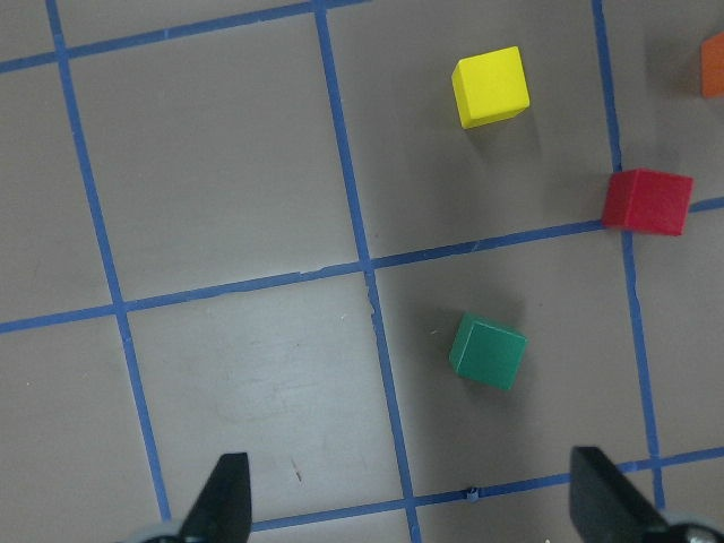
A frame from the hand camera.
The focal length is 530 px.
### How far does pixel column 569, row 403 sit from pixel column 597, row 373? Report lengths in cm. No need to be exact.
about 4 cm

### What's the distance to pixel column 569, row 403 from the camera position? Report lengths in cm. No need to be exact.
about 51 cm

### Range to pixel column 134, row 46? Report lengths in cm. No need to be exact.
about 47 cm

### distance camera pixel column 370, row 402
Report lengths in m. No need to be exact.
about 0.51 m

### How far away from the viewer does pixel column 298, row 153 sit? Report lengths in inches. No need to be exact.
about 19 in

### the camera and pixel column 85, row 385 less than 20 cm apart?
no

